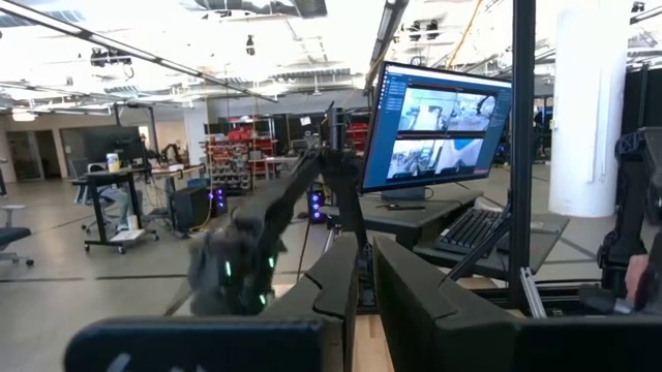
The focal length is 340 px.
* **farther object (point (x=77, y=248) | point (x=134, y=297)):** Point (x=77, y=248).
* **further back: point (x=51, y=219) or point (x=567, y=25):** Point (x=51, y=219).
* **point (x=220, y=140) distance to camera:** 15.1 feet.
* **point (x=314, y=27)/point (x=111, y=276) closer to camera:** Point (x=111, y=276).
